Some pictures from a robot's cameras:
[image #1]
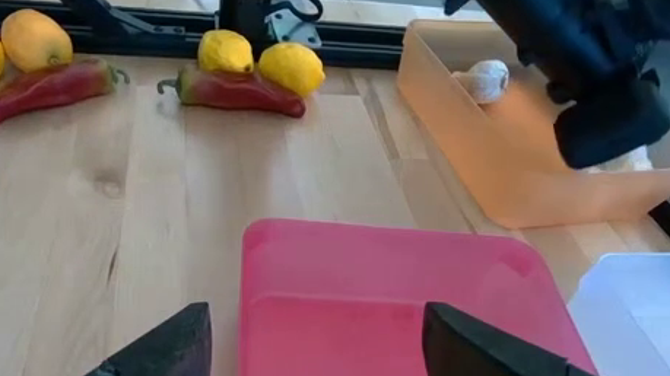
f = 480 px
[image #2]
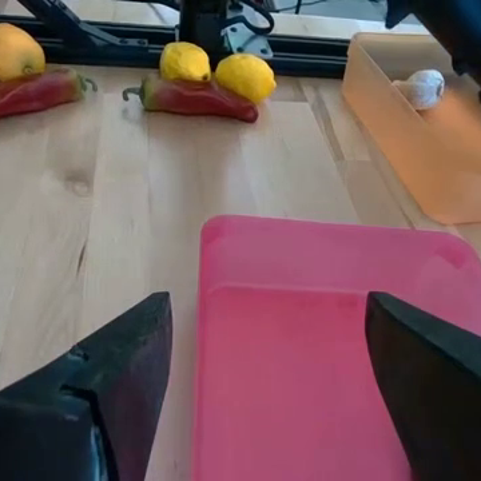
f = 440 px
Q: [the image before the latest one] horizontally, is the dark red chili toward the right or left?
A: left
